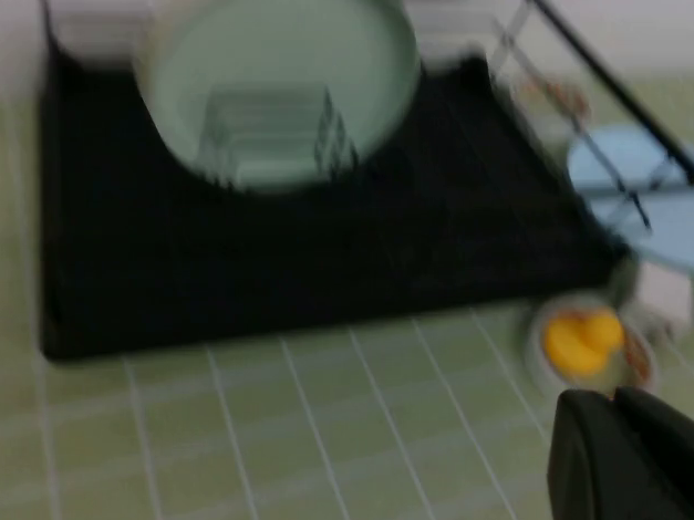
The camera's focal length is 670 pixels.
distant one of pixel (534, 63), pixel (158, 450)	Pixel (534, 63).
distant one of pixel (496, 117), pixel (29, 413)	Pixel (496, 117).
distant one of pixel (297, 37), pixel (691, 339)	Pixel (691, 339).
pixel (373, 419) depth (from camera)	43 cm.
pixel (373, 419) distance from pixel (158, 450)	13 cm.
